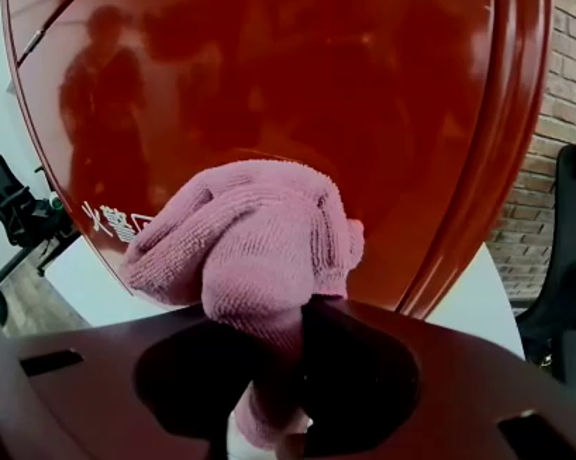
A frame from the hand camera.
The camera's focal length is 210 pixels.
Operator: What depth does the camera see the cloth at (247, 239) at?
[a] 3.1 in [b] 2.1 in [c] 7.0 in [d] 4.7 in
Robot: [a]
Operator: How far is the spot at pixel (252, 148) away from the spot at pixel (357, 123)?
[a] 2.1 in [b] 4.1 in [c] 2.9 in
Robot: [a]
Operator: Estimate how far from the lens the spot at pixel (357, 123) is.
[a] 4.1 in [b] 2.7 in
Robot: [b]
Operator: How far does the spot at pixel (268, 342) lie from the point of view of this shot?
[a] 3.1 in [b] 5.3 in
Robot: [a]
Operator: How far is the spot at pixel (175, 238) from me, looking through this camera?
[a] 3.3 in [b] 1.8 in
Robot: [a]
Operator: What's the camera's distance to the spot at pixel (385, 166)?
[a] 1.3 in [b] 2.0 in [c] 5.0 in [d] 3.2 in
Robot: [d]
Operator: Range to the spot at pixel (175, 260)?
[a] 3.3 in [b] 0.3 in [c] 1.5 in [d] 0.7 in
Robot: [a]
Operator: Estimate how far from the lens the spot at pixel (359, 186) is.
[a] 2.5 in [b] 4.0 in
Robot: [b]
